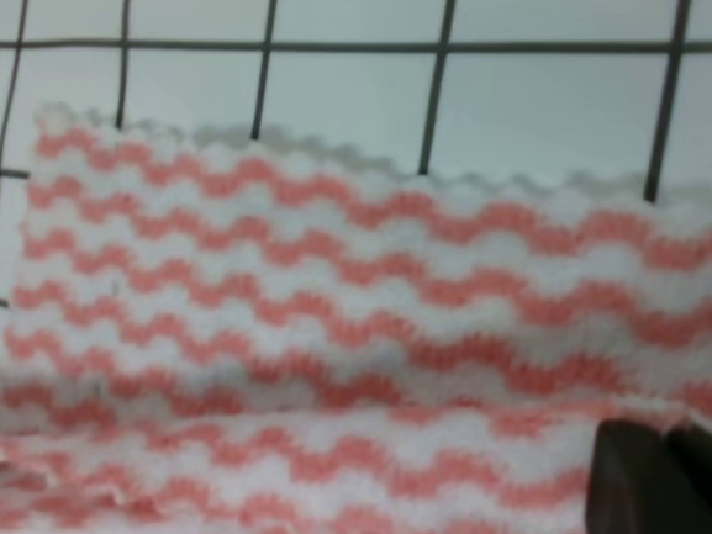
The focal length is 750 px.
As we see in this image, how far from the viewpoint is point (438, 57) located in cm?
16.6

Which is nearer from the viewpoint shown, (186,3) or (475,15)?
(475,15)

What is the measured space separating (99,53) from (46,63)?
2.1 cm

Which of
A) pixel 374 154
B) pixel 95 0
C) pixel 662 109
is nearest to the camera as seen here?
pixel 662 109

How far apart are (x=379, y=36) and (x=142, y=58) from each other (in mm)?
70

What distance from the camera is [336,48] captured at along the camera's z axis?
0.580 feet

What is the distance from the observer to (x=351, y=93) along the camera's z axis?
17.5cm

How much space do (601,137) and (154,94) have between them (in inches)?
4.59

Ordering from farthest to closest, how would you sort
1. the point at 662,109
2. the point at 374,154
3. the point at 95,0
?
the point at 95,0
the point at 374,154
the point at 662,109

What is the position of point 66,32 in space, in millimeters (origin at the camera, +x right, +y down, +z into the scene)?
(-82, -67, 215)

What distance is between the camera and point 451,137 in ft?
0.537

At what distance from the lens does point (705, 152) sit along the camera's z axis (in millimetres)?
142

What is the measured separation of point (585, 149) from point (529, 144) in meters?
0.011

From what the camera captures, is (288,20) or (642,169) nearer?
(642,169)

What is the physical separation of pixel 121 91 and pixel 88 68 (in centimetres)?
1.4

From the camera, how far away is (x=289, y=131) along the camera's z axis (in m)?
0.182

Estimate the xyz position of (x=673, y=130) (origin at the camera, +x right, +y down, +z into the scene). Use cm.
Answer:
(6.0, -2.6, 14.4)

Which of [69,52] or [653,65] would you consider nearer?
[653,65]

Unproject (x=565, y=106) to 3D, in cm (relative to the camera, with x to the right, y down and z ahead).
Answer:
(4.2, -3.2, 15.4)

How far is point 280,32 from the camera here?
7.25 inches

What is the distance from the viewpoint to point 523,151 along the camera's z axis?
155mm

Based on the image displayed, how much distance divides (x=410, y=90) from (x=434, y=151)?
0.015 meters

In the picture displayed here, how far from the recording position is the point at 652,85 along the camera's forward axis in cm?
14.6
